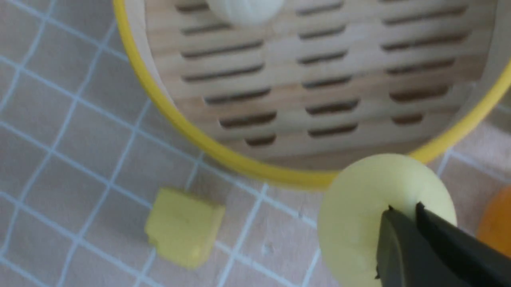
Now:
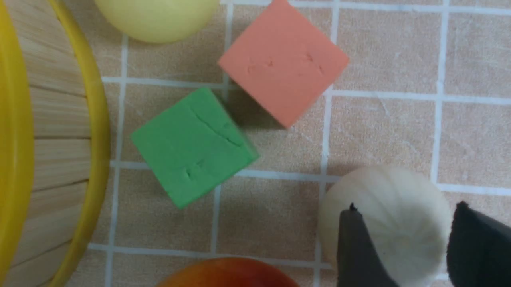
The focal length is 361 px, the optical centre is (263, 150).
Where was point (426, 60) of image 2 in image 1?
out of view
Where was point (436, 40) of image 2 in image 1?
out of view
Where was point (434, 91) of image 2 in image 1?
out of view
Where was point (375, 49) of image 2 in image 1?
out of view
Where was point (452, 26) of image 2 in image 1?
out of view
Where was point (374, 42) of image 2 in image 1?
out of view
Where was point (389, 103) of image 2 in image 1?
out of view
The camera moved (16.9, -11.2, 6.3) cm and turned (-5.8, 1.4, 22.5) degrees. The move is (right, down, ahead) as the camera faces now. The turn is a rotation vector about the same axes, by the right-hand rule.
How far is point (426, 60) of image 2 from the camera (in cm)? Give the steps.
Same point in image 1: out of view, so can't triangulate
Depth by eye ≈ 16.6 cm
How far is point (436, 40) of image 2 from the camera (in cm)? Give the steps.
Same point in image 1: out of view, so can't triangulate
Depth by eye ≈ 16.6 cm
